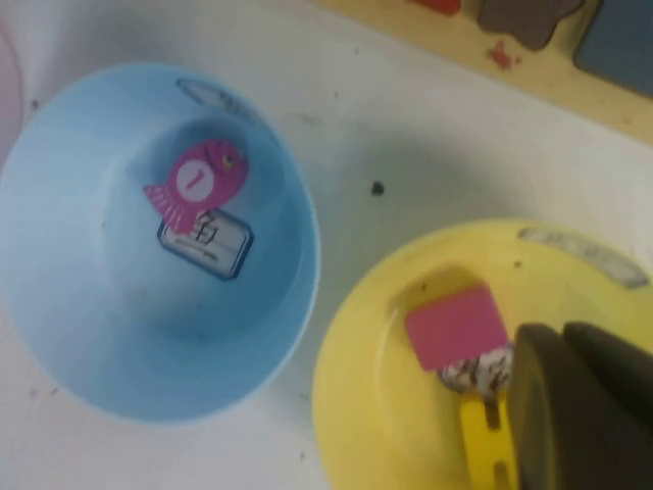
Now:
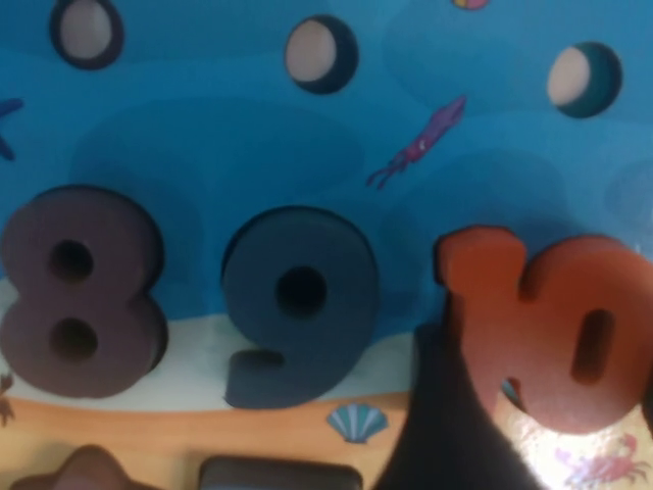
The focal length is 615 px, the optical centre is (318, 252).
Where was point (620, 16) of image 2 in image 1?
out of view
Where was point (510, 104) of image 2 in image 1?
out of view
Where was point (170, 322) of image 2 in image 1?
out of view
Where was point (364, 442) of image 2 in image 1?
out of view
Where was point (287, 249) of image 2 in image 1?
out of view
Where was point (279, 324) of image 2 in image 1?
out of view
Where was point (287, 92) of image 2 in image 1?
out of view
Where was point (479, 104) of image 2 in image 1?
out of view
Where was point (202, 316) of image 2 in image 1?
out of view
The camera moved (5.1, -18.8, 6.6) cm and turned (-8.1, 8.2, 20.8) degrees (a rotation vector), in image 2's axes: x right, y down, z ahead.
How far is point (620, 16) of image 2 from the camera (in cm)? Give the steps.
Same point in image 1: out of view, so can't triangulate
Depth by eye ~ 11.0 cm
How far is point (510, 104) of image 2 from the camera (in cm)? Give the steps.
Same point in image 1: out of view, so can't triangulate
Depth by eye ~ 11.4 cm
